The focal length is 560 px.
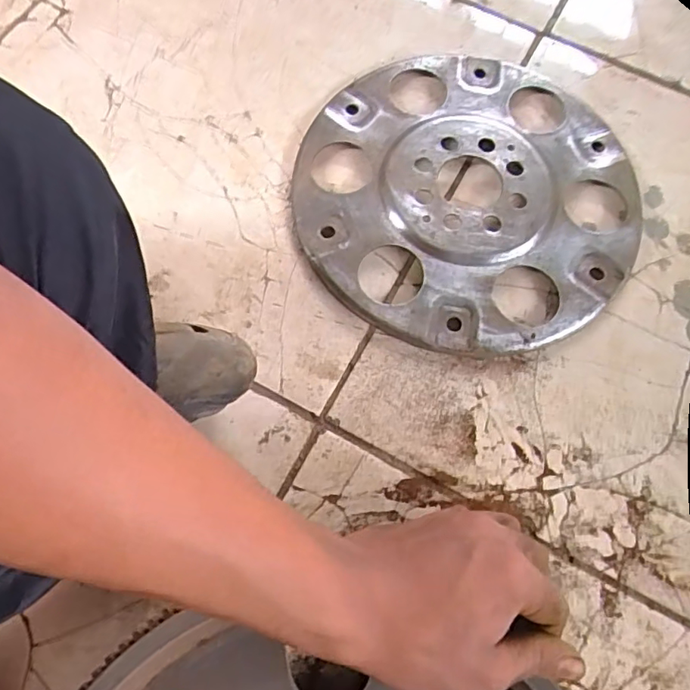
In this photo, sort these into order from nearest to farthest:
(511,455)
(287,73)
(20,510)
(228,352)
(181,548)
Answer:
(20,510) < (181,548) < (228,352) < (511,455) < (287,73)

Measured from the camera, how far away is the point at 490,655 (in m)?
0.254

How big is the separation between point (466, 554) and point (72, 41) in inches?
20.24

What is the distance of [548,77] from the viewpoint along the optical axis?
45.4 centimetres

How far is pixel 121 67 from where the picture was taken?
1.594ft

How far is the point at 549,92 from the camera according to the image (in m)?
0.450

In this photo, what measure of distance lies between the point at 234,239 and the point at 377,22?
231mm

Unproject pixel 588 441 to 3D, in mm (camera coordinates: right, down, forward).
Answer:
(163, 65, 376)

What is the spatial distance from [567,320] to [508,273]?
0.172 feet

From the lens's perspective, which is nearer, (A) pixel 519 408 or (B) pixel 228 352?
(B) pixel 228 352

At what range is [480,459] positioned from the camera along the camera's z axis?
14.67 inches

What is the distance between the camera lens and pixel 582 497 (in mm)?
365

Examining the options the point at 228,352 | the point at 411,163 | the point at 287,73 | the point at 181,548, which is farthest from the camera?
the point at 287,73

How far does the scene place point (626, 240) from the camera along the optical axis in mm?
410

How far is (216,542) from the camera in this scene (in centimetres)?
20.3

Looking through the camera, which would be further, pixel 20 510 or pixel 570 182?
pixel 570 182

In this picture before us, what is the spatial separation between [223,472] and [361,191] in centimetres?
28.0

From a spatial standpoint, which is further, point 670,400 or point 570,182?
point 570,182

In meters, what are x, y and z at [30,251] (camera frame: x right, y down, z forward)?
(-0.116, -0.034, 0.207)

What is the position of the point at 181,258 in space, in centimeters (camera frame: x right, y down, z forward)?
(-12.3, -6.5, 42.1)

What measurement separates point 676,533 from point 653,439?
2.34 inches

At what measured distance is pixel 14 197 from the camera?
201mm

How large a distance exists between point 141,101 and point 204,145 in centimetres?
6.5
